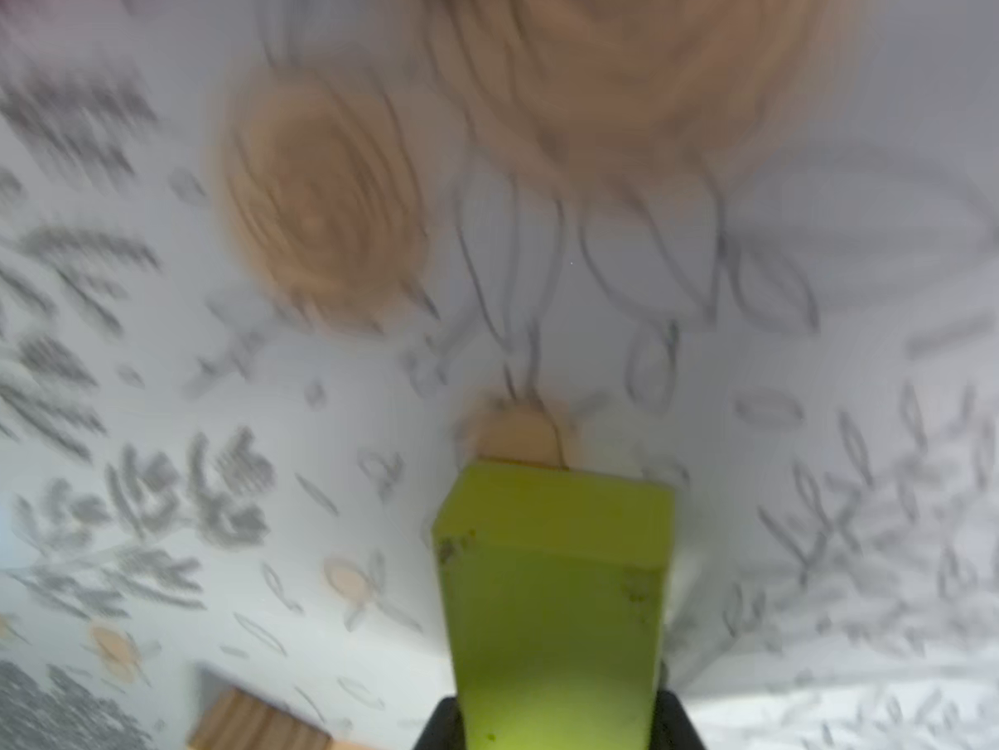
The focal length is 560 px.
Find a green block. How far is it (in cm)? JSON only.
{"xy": [556, 544], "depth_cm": 6.9}
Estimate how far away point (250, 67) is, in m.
0.067
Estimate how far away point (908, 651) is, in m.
0.082
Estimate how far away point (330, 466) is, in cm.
9.6
